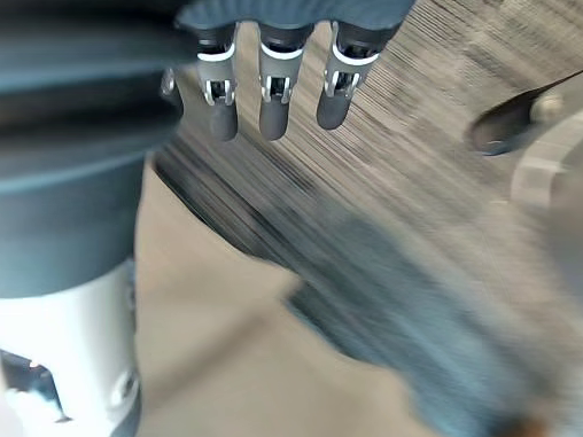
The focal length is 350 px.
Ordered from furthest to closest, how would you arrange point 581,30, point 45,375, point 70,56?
point 581,30 > point 45,375 > point 70,56

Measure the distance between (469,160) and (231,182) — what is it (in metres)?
0.44

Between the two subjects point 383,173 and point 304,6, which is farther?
point 383,173

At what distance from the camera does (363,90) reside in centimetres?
61.5

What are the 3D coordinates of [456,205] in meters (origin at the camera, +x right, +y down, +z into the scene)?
(0.267, -0.021, 0.601)

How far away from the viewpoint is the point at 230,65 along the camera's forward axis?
13.5cm

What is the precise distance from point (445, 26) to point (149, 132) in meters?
0.62

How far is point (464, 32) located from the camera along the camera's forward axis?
549 millimetres

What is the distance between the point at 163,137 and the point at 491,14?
24.76 inches

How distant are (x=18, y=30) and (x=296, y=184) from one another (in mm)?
652

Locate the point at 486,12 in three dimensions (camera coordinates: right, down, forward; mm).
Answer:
(280, -300, 535)

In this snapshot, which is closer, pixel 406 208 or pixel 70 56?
pixel 70 56

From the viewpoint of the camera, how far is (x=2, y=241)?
0.173 ft

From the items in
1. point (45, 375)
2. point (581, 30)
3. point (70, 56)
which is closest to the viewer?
point (70, 56)

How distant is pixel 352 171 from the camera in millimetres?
649

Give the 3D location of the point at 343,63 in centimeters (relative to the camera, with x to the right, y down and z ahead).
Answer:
(1.8, -5.4, 12.4)

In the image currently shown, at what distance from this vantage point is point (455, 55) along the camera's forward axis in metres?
0.56

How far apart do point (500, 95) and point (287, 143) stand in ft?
1.13

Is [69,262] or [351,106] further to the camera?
[351,106]

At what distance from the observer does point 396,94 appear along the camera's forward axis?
0.60 meters

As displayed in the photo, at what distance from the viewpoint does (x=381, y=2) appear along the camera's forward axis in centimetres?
7.7

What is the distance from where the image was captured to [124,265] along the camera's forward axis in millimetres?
71

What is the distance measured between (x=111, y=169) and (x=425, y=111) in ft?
1.99
